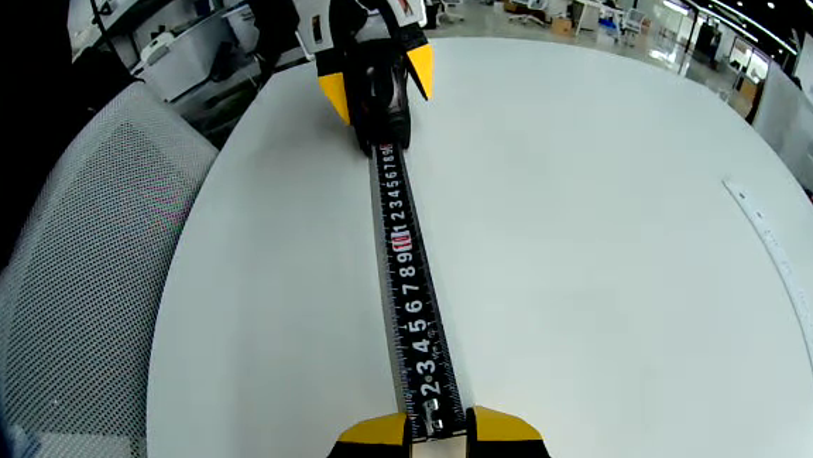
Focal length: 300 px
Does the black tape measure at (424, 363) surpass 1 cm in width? Yes
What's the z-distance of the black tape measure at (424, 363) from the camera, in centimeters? 12.2 cm
